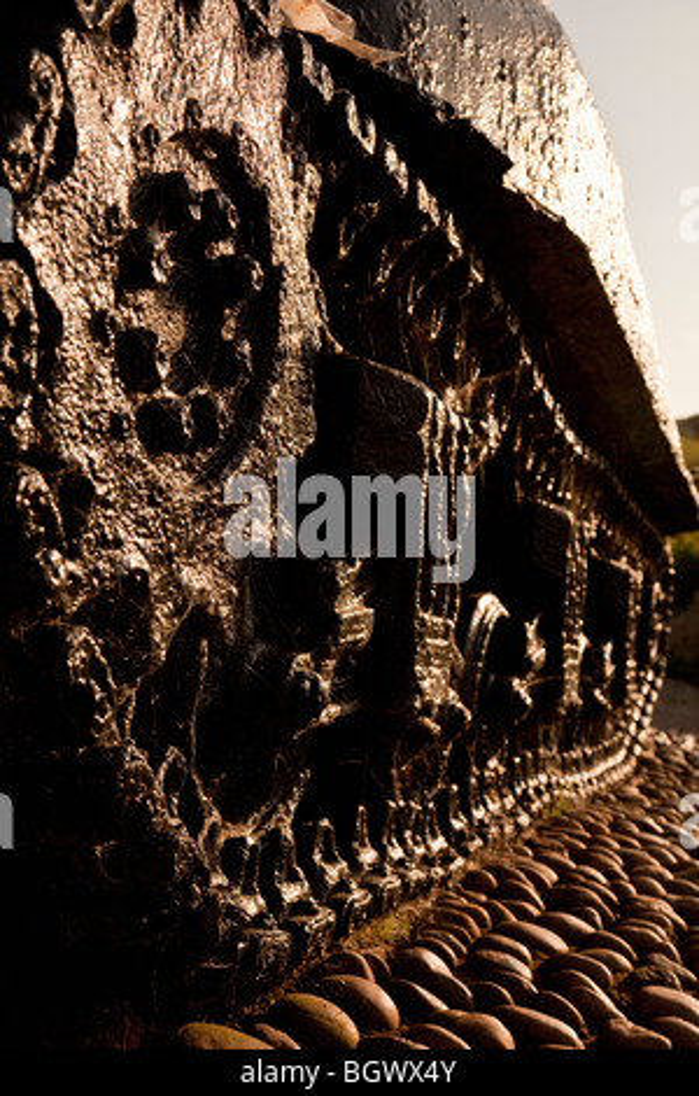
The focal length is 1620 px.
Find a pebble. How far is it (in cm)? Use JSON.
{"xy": [215, 1038], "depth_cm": 138.7}
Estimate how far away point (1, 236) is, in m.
1.190
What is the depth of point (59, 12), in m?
1.226
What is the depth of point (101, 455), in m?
1.314
